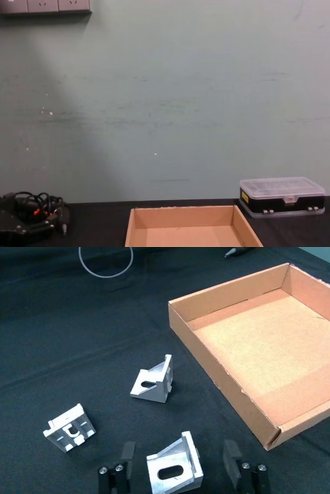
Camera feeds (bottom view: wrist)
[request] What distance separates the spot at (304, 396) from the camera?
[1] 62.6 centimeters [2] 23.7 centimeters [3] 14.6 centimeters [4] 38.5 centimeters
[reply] [2]
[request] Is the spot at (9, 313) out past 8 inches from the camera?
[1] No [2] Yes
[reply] [2]
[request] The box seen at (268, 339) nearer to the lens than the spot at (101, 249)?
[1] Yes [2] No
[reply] [1]
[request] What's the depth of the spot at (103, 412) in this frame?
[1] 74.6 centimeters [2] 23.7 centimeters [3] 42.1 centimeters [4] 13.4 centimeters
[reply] [2]
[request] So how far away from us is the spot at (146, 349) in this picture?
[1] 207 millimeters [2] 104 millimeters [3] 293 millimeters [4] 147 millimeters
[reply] [3]
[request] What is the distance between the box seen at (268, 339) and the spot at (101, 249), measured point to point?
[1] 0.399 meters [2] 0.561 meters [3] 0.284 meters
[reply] [1]
